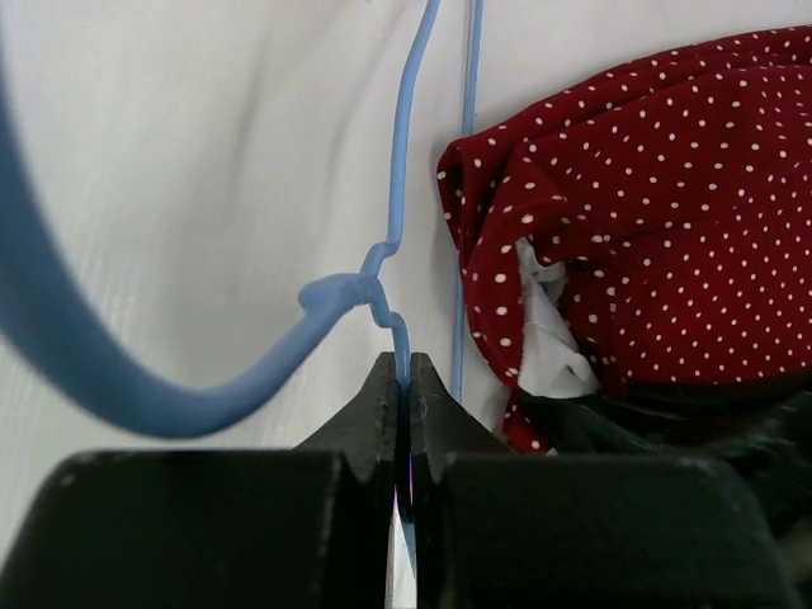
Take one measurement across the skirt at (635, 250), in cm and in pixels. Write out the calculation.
Real span ≈ 15.0 cm
Edges: (621, 64), (646, 382)
Apparent span = √((646 - 621)² + (382 - 64)²) = 319 px
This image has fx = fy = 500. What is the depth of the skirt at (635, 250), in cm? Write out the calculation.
Depth = focal length × real span / apparent span = 500 × 15.0 / 319 = 23.5 cm
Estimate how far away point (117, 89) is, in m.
0.18
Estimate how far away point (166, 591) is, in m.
0.03
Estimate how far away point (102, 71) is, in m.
0.18
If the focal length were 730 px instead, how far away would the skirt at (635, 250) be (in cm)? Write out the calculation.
Depth = focal length × real span / apparent span = 730 × 15.0 / 319 = 34.3 cm
